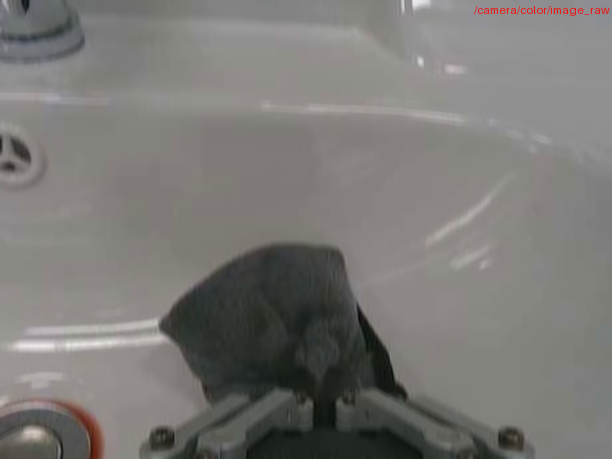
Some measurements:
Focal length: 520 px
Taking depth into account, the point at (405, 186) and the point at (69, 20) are 184 millimeters apart.
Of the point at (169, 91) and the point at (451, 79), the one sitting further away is the point at (451, 79).
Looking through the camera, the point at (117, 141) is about 237 millimeters away.
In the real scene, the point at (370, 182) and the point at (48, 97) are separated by 151 millimeters, point to point.
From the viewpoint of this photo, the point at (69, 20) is 259 millimeters away.
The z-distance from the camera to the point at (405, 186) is 257 millimeters.
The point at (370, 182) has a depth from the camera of 255 millimeters.
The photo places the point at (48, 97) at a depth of 230 millimeters.
